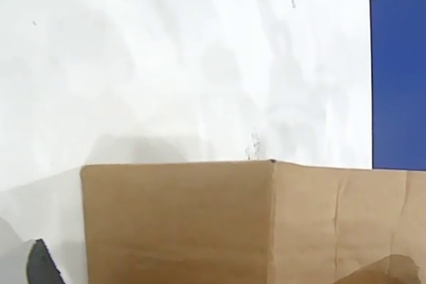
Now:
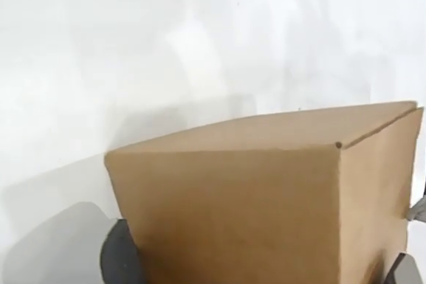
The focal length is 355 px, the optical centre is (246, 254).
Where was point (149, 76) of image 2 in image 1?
[126, 97]
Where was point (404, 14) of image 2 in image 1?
[347, 46]
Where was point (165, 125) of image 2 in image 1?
[138, 138]
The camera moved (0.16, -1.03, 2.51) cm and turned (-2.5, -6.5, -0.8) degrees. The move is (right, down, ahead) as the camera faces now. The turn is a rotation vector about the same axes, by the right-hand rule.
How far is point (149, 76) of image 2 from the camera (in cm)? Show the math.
Match in image 1: (126, 97)
Lens distortion: small
Corrected for the turn = (126, 97) rotated by (2.5, 6.5, 0.8) degrees = (170, 82)
Parallax in x = 170 - 149 = 21 px
Pixels from centre = 170 - 246 = -76 px
Depth = (focal length * move right - pixels from centre * move ahead) / parallax = (355 * 0.16 - (-76) * 2.51) / 21 = (56.8 - (-190.76)) / 21 = 247.56 / 21 = 11.8 cm
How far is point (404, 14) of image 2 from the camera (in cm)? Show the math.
Match in image 1: (347, 46)
Lens distortion: too large to triangulate
Estimated depth ~ 36.6 cm
